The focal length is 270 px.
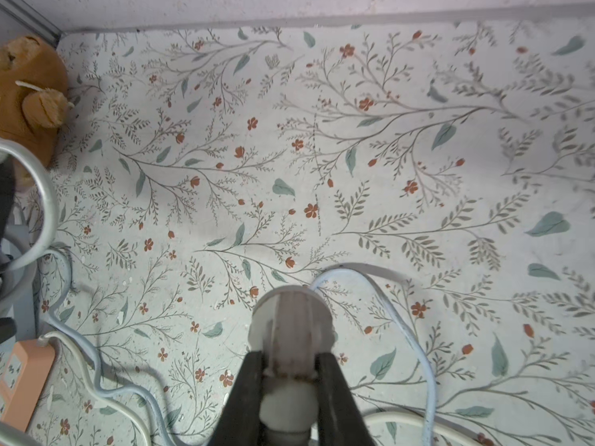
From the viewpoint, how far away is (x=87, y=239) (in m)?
0.412

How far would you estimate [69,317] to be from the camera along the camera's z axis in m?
0.394

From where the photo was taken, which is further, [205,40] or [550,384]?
[205,40]

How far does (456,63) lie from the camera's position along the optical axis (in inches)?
11.60

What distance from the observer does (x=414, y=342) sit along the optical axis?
0.847 feet

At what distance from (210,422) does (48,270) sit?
358 millimetres

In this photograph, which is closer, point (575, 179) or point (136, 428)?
point (575, 179)

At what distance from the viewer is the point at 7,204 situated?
0.152m

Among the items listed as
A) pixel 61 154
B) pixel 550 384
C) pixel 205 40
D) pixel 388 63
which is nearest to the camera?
pixel 550 384

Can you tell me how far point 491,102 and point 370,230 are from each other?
0.566 ft

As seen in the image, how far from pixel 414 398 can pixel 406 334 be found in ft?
0.168

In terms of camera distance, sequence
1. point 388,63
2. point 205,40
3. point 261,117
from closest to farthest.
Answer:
point 388,63
point 261,117
point 205,40

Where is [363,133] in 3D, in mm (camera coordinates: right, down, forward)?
(76, -97, 311)

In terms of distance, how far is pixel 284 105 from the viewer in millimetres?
350

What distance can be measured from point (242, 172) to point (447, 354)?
0.289 meters

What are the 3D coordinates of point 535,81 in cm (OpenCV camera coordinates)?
(23.5, -13.0, 26.9)

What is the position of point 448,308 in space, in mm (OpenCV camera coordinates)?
(141, 74, 256)

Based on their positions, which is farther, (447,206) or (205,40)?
(205,40)

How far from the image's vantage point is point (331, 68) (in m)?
0.338

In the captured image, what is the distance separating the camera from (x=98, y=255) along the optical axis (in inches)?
15.71

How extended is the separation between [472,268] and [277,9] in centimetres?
41.3

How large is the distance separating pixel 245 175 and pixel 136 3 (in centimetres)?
37.4

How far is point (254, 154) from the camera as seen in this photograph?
350mm
